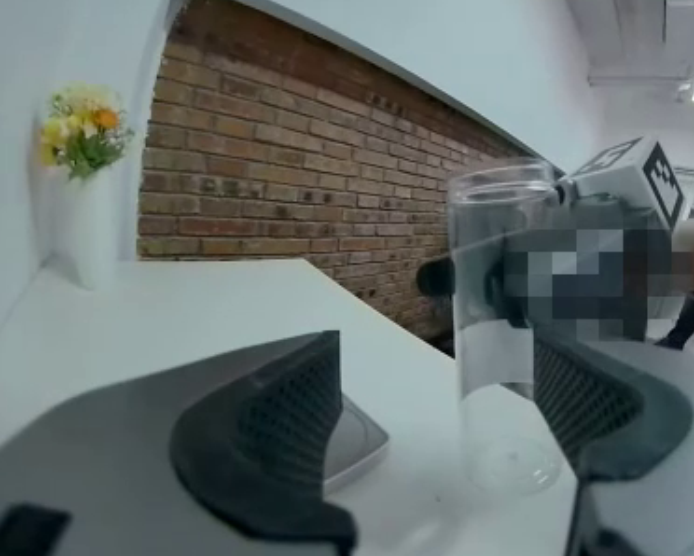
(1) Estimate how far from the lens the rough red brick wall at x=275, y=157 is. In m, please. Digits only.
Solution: 0.819
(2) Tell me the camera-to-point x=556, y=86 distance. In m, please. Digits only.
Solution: 1.487
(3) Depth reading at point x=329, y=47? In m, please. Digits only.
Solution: 0.735
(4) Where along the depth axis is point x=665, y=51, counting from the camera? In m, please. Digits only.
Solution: 0.840
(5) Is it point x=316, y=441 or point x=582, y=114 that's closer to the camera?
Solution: point x=316, y=441
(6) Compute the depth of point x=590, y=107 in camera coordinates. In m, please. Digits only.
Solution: 2.238
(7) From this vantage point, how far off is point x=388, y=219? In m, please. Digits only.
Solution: 1.173
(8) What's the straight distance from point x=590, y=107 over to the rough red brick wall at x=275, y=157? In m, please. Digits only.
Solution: 3.990
